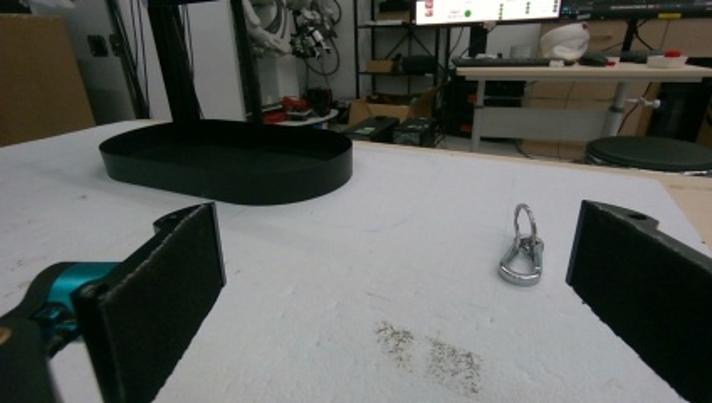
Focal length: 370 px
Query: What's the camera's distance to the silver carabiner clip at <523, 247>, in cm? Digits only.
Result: 24.0
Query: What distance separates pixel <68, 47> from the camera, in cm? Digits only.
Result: 167.3
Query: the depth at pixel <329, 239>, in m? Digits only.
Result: 0.265
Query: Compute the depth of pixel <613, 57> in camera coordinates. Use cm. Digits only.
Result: 135.8
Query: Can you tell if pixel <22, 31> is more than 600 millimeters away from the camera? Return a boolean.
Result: true
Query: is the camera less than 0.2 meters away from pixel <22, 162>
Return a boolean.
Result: false
